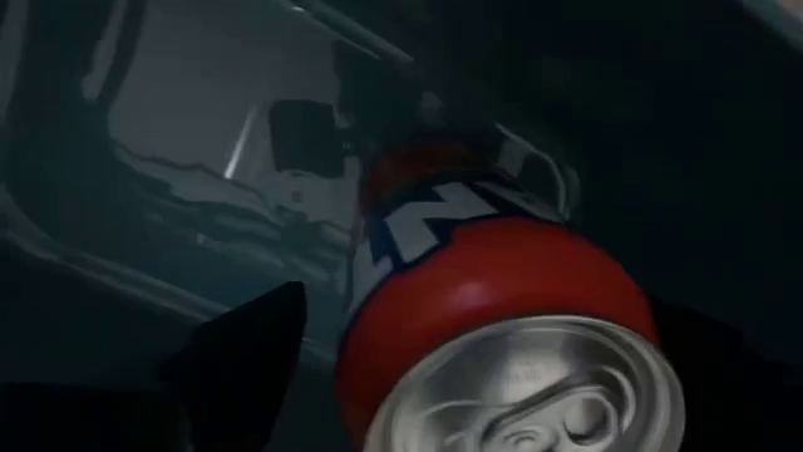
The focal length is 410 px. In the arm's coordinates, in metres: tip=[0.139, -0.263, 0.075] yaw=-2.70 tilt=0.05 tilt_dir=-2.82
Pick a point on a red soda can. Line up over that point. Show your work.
Red soda can: at (503, 339)
Spot straight below the gripper: (445, 297)
Offset right in the image: about 0.004 m
Offset up in the image: about 0.016 m, ignoring height (the point only appears below the landing spot because of the viewpoint)
Image right, in the arm's axes = (cos(yaw), sin(yaw)) = (cos(-2.70), sin(-2.70)) = (-0.904, -0.427)
Image up, in the arm's axes = (-sin(yaw), cos(yaw)) = (0.427, -0.904)
Move = offset right * image right + offset up * image up = 0.004 * (-0.904, -0.427) + 0.016 * (0.427, -0.904) = (0.003, -0.016) m
New position = tip + move = (0.139, -0.263) + (0.003, -0.016) = (0.142, -0.279) m
Length of the move = sqrt(0.003^2 + (-0.016)^2) = 0.016 m
Already lined up (within 0.02 m)? 0.016 < 0.02, so yes
